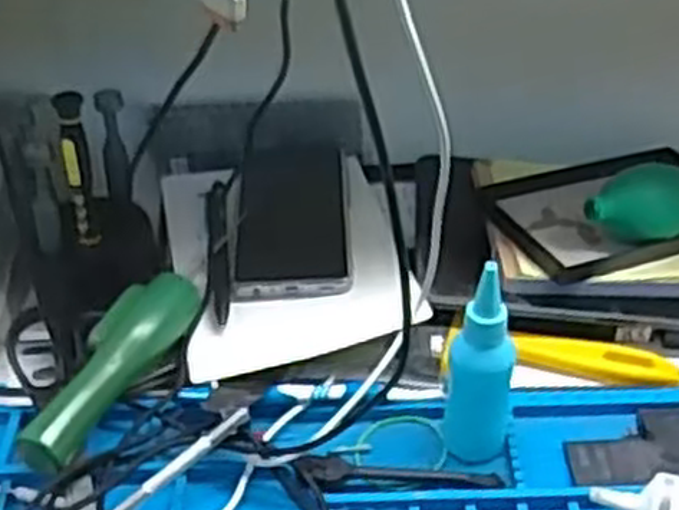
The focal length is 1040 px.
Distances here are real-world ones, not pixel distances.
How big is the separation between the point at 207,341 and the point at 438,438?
15.2 cm

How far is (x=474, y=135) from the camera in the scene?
801 millimetres

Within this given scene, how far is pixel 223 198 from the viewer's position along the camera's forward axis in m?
0.719

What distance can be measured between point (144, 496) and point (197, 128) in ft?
1.073

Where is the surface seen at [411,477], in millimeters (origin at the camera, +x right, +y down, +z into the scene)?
(40, 123, 571)

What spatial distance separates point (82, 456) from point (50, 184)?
0.545 feet

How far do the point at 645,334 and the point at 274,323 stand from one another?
234 mm

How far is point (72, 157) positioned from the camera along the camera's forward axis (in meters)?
0.603

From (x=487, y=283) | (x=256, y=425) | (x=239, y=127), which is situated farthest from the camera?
(x=239, y=127)

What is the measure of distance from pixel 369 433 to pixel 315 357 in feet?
0.214

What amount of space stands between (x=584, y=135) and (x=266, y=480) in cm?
39.4

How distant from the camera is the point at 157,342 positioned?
23.80 inches

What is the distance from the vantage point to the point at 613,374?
0.629 metres

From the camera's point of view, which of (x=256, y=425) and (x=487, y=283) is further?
(x=256, y=425)

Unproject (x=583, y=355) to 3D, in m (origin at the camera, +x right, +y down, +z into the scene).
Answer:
(0.150, 0.062, 0.631)

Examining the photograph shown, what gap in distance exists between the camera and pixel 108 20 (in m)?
0.714

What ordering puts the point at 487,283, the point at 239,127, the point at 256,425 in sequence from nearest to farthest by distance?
the point at 487,283
the point at 256,425
the point at 239,127

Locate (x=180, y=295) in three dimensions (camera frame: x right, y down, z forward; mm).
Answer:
(-95, 24, 627)

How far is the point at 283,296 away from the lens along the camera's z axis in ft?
2.132

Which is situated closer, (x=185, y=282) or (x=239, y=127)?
(x=185, y=282)

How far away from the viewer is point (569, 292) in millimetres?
640

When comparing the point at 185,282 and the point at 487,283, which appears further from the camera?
the point at 185,282

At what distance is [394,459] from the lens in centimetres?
58.3
